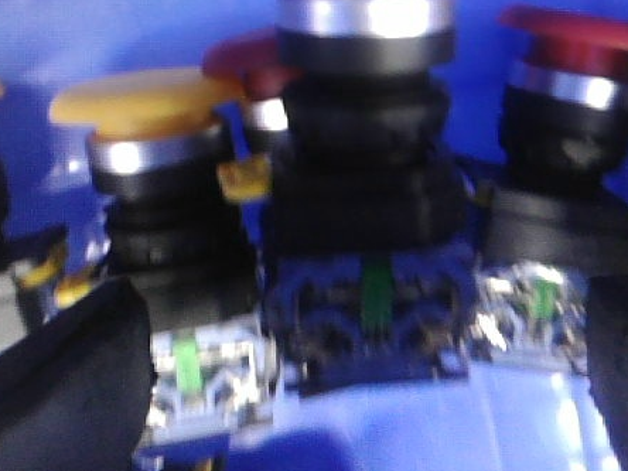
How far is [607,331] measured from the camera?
9.9 cm

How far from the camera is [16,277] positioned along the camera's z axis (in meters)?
0.15

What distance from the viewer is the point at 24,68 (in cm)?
17.0

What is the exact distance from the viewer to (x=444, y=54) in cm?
10.7

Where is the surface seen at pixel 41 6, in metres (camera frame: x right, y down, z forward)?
(-0.065, -0.055, 0.168)

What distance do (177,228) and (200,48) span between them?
0.05 m

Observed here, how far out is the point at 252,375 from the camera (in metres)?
0.16

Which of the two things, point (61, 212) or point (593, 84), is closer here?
point (593, 84)

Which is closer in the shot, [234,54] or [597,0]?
[234,54]

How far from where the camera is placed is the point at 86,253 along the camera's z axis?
18.0cm

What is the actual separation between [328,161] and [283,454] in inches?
4.20

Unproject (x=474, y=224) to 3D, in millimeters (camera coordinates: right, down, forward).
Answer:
(36, -2, 153)

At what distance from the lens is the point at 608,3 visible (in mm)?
163

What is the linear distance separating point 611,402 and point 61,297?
10.9cm

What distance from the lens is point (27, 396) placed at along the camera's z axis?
0.08 m

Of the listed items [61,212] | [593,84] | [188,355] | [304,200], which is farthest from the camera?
[61,212]

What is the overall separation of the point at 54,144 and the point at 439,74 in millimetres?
97

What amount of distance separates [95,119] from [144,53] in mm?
37

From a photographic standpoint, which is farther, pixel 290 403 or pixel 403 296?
pixel 290 403

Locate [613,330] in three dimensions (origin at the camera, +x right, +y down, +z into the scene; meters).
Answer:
(0.042, 0.013, 0.097)

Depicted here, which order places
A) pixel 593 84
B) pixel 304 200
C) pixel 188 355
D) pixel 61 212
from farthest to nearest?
pixel 61 212
pixel 188 355
pixel 593 84
pixel 304 200

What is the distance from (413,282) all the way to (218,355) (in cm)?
5.7

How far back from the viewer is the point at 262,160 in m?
0.13
